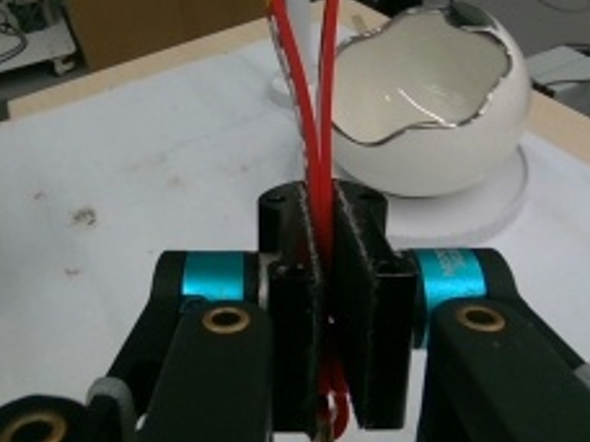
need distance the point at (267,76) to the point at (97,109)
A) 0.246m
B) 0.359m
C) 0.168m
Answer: C
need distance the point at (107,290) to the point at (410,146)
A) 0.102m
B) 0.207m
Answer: B
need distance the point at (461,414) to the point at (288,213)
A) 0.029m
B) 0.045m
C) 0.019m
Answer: B
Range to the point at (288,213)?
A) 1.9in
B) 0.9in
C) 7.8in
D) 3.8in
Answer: D
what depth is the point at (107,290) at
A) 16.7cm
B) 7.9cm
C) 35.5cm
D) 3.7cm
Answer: C
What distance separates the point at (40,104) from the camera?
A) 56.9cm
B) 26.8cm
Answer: A
